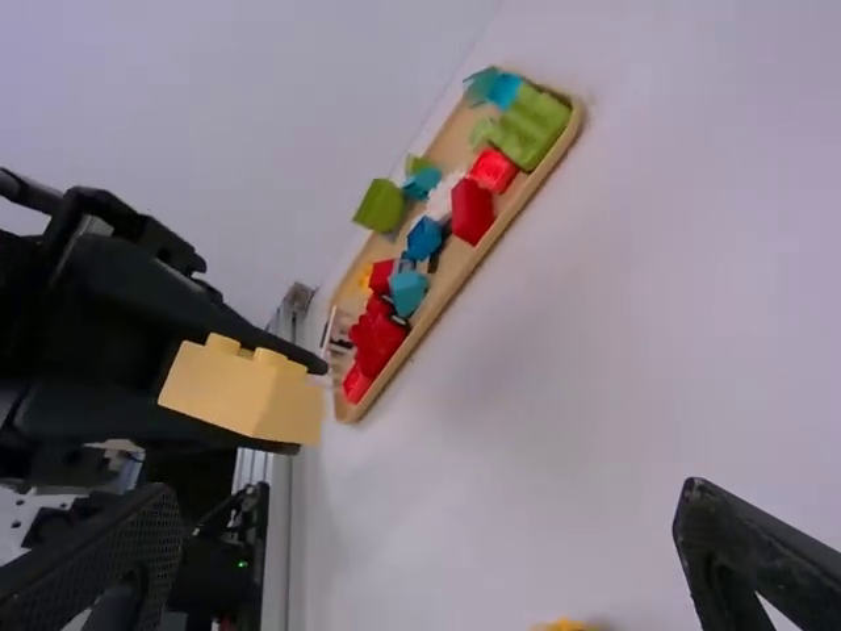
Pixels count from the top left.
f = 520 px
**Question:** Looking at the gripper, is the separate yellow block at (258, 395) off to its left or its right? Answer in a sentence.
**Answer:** Relative to the gripper, the separate yellow block at (258, 395) is on the left.

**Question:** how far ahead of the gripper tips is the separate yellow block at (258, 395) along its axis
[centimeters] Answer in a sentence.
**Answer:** Moving straight along its axis, the tool tip reaches the level of the separate yellow block at (258, 395) after 4.7 centimeters.

